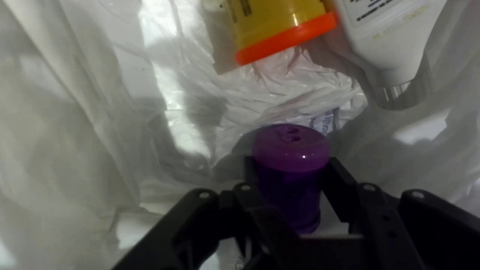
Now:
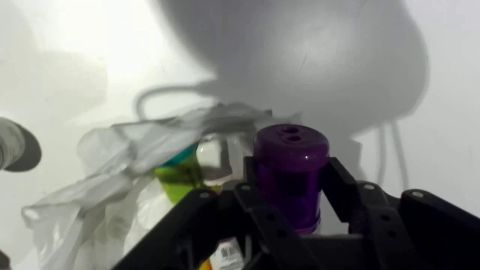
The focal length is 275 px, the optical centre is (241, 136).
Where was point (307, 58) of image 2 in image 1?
out of view
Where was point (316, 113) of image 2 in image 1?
out of view
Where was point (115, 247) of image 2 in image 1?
[115, 34]
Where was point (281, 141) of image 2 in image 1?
moved
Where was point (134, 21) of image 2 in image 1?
out of view
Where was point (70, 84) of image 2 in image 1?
out of view
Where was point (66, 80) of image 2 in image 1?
out of view
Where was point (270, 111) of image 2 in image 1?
out of view
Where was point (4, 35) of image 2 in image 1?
out of view
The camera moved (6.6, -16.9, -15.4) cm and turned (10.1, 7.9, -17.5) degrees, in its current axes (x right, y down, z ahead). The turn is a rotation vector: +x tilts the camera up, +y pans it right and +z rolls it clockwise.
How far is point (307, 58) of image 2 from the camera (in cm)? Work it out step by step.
Same point in image 1: out of view, so can't triangulate
Estimated depth: about 28.7 cm
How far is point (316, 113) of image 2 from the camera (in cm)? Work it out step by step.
Same point in image 1: out of view, so can't triangulate
Estimated depth: about 30.5 cm
